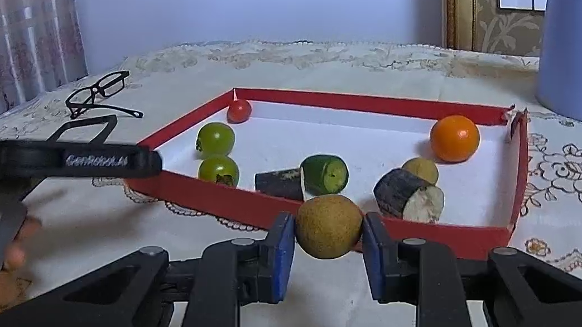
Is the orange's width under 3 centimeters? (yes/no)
no
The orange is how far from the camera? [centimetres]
Around 33.7 centimeters.
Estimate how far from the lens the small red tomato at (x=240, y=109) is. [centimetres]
I'd estimate 46.1 centimeters.
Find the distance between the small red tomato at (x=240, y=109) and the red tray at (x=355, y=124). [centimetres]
That's roughly 13.1 centimeters.
